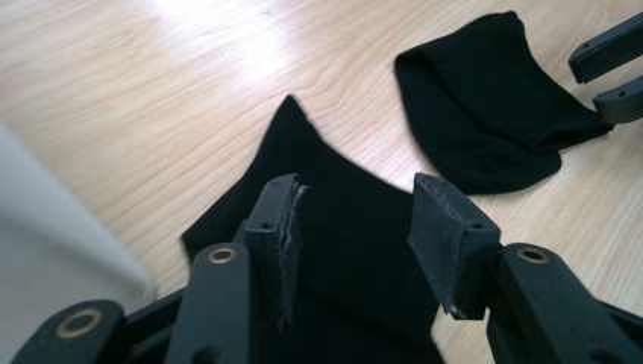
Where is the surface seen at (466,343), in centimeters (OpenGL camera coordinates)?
(6.3, -7.1, -14.3)

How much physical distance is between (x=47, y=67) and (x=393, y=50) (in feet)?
0.874

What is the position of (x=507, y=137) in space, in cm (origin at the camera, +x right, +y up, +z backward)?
(11.3, 2.8, -20.0)

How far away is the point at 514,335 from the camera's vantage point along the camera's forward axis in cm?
6.2

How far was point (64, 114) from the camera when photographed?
224mm

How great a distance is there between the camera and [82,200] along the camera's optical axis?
0.186 m

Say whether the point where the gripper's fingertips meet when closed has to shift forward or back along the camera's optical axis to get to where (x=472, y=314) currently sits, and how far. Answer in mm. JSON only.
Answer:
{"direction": "back", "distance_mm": 39}

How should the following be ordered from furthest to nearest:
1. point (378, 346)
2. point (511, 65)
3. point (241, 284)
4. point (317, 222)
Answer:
point (511, 65)
point (317, 222)
point (378, 346)
point (241, 284)

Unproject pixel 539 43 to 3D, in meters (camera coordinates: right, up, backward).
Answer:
(0.170, 0.109, -0.255)

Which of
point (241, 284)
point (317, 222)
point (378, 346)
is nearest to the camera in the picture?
point (241, 284)

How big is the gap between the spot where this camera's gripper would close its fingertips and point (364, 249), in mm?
56

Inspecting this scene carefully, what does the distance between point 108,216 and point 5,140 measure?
9.5 centimetres

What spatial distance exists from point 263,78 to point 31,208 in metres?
0.156

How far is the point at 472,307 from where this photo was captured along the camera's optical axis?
74mm

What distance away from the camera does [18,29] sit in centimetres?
27.8

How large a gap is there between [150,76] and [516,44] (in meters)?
0.268

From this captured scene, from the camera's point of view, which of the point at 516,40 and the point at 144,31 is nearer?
the point at 516,40

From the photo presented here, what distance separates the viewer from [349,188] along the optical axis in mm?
180

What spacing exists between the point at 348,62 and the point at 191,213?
0.508 feet

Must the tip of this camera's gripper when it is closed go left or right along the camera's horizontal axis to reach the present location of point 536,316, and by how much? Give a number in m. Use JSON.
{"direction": "right", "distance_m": 0.024}

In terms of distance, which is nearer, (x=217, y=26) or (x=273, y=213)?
(x=273, y=213)

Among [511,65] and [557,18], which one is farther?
[557,18]

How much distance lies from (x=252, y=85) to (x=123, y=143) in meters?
0.092

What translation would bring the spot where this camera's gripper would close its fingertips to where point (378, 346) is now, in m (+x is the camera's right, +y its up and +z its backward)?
(0.014, -0.062, -0.026)

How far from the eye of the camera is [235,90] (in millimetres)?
233

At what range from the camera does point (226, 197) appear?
0.592 feet

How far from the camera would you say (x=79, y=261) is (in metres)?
0.111
